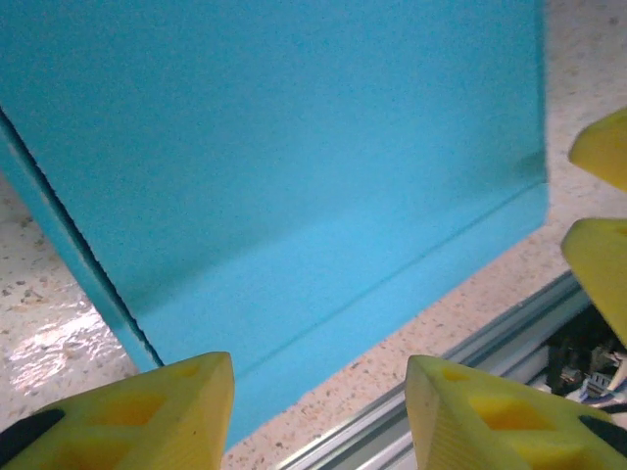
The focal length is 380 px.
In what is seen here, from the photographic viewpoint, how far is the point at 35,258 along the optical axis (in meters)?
0.117

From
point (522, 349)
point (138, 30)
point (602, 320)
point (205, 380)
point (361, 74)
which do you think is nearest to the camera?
point (205, 380)

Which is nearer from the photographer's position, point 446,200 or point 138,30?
point 138,30

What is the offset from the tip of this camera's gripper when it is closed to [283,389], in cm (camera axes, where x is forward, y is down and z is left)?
(5.7, 2.7, 1.3)

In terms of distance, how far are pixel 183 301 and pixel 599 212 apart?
0.316 m

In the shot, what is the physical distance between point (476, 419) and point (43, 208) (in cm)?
10.9

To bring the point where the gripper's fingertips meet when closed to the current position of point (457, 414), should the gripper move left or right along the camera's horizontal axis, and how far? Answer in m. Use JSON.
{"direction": "right", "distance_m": 0.022}

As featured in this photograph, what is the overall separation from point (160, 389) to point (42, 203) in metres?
0.061

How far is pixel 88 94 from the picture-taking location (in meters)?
0.098

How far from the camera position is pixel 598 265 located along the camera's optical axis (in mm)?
112

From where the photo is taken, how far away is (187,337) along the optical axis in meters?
0.123

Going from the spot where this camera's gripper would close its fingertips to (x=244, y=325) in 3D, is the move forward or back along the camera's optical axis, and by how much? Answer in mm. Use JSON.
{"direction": "forward", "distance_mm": 41}

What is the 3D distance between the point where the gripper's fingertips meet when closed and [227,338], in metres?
0.050

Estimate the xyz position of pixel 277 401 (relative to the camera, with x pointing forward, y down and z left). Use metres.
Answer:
(0.149, 0.066, 0.014)

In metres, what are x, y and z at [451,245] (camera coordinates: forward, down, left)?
(0.181, 0.005, -0.065)

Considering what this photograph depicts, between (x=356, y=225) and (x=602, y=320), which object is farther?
(x=602, y=320)

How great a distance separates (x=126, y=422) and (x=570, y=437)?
2.95 inches

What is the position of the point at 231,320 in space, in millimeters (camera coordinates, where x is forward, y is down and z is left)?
(131, 30, 28)

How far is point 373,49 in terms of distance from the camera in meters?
0.138

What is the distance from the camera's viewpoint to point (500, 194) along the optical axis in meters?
0.189

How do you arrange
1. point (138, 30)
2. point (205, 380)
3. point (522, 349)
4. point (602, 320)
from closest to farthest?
point (205, 380), point (138, 30), point (522, 349), point (602, 320)

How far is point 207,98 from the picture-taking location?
0.113 m

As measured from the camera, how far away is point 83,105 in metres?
0.098

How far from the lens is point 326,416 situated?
0.657 ft

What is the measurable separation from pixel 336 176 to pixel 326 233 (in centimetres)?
2.2

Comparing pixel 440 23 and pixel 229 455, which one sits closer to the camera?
pixel 440 23

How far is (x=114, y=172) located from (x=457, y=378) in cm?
9.9
